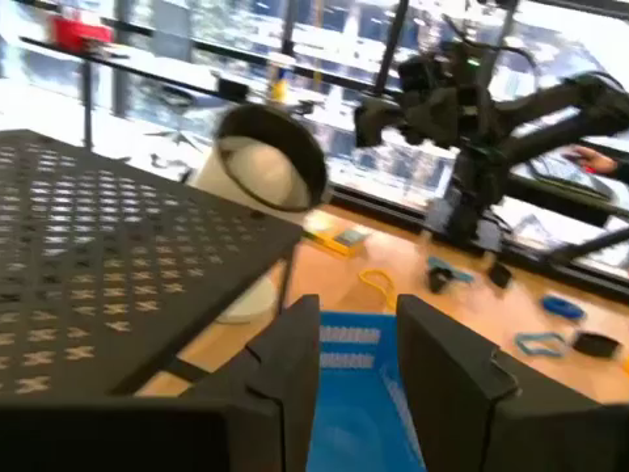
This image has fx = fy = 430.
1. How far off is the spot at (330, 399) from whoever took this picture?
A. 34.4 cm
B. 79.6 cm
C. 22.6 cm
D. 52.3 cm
A. 34.4 cm
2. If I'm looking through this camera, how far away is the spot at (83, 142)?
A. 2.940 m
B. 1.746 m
A. 2.940 m
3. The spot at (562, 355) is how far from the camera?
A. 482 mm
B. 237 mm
A. 482 mm
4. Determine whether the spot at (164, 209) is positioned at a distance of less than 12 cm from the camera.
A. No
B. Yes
A. No
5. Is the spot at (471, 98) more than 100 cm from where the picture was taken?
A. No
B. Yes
A. No
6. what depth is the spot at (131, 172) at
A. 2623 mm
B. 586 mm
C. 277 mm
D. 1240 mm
C. 277 mm
